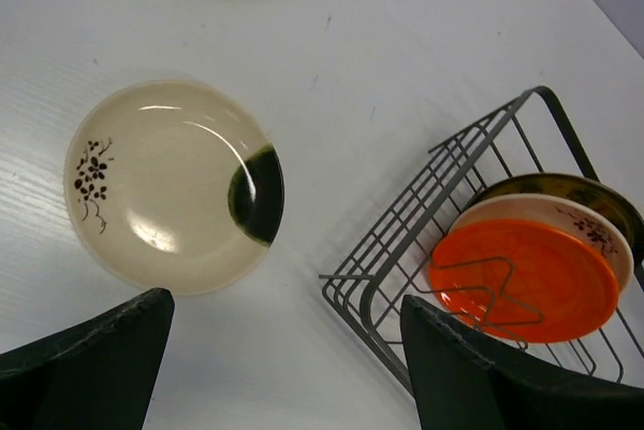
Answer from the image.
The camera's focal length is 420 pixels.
Which way along the image's horizontal axis does the orange plate located at 561,277 need to go to meet the cream plate located at 175,185? Pick left or right.
(A) right (B) left
-> (B)
To drag the cream plate located at 175,185 across to the orange plate located at 561,277, does it go up or down in the image?
(A) up (B) down
-> (B)
